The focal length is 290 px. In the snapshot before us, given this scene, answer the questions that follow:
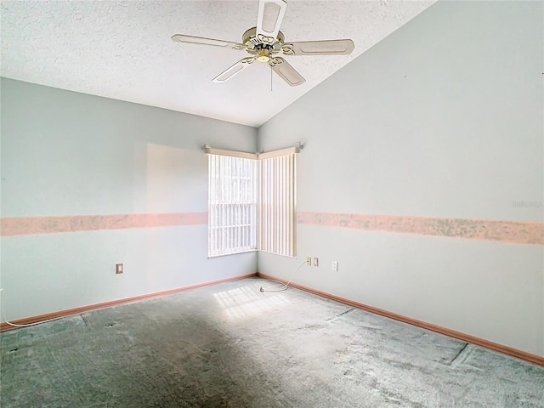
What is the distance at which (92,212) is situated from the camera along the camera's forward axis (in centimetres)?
348

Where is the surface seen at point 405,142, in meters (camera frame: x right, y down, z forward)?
(1.42, -0.66, 3.12)

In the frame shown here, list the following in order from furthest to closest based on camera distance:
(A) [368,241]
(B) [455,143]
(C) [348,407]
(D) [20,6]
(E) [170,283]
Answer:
1. (E) [170,283]
2. (A) [368,241]
3. (B) [455,143]
4. (D) [20,6]
5. (C) [348,407]

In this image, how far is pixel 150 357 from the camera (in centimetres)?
243

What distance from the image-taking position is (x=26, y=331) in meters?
2.88

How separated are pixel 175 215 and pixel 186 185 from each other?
1.50ft

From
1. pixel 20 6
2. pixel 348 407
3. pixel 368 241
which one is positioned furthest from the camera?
pixel 368 241

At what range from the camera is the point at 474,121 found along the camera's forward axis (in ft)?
8.67

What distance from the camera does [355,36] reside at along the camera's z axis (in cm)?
310

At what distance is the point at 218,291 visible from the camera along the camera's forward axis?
414cm

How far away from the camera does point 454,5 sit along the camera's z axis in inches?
107

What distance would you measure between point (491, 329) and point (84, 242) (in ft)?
14.0

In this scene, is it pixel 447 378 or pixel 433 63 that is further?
pixel 433 63

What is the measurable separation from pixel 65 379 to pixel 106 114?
111 inches

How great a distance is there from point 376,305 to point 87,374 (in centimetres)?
284

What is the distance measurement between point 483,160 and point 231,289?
3.39m

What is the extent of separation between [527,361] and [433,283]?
2.83 feet

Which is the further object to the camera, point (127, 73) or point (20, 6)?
point (127, 73)

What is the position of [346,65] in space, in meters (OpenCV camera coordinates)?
(0.92, -1.71, 3.61)

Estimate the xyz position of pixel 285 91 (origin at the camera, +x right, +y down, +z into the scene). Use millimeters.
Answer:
(179, -1533, 3982)

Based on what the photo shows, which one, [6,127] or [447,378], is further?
[6,127]

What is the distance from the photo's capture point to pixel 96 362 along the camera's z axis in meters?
2.35

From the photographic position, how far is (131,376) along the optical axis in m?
2.16
